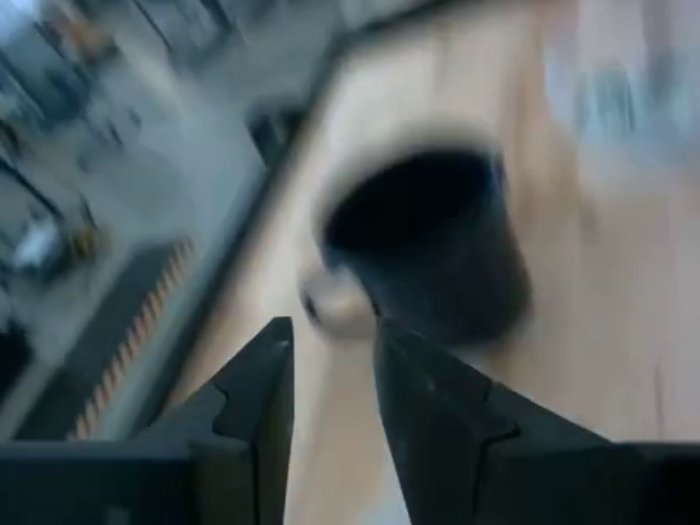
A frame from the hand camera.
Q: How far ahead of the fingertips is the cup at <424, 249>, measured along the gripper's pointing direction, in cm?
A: 11.3 cm.
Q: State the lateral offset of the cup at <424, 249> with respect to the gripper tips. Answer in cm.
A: Right 5.0 cm.
